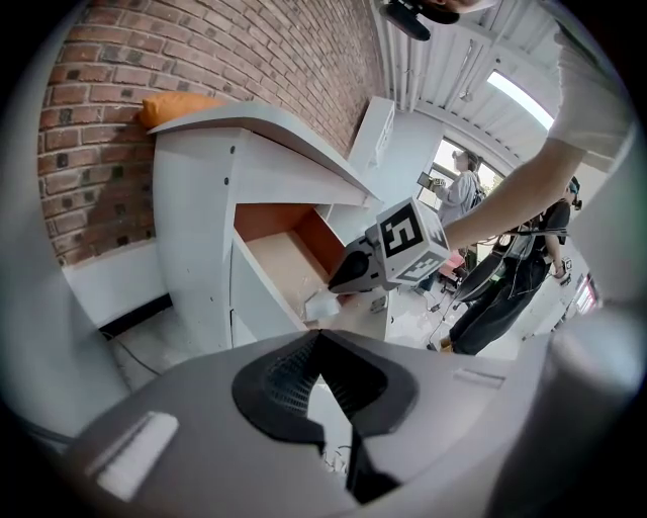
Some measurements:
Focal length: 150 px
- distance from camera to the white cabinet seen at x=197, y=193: 6.6 inches
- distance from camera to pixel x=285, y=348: 3.1 inches
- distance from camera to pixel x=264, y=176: 6.7 inches
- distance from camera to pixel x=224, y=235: 6.5 inches
